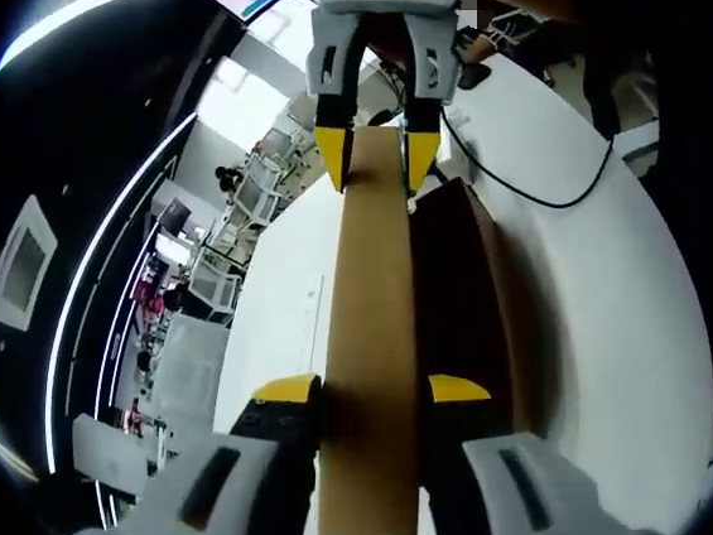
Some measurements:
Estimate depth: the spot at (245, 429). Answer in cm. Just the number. 7.1
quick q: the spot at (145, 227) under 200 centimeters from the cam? No
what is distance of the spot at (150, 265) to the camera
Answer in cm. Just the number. 261.6
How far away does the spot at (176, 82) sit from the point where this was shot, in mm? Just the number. 2641
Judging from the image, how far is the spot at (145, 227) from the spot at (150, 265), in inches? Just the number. 128.3
